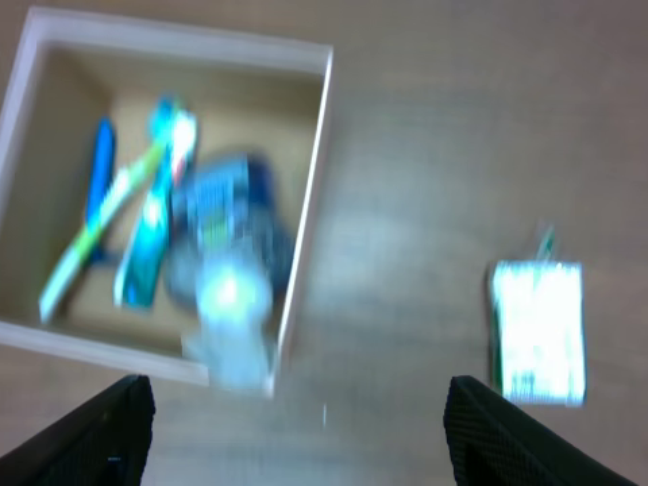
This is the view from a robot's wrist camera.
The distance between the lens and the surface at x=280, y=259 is 0.263 metres.
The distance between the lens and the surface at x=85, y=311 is 0.327 metres.
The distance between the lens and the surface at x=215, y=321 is 0.227 metres.
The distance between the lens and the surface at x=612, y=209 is 0.341 metres.
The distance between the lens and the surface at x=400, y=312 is 0.332 metres.
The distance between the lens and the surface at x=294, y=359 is 0.327 metres.
